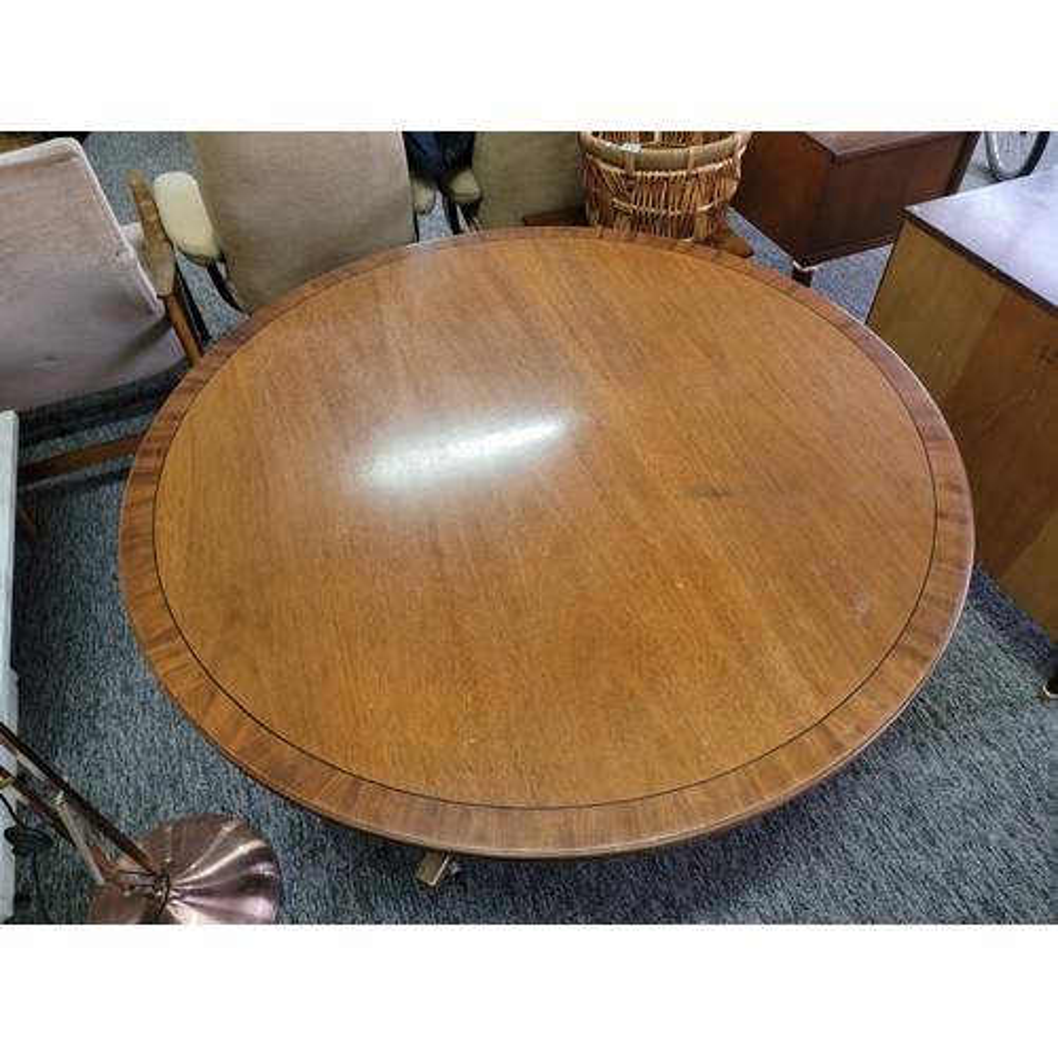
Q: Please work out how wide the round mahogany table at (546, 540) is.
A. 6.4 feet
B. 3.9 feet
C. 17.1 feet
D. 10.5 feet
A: B
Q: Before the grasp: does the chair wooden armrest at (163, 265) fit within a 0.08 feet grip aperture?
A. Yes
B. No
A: B
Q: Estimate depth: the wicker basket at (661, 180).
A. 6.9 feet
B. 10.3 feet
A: A
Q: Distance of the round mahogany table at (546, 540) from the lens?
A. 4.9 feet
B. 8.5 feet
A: A
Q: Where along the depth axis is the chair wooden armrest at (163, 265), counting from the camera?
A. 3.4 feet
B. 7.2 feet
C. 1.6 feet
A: B
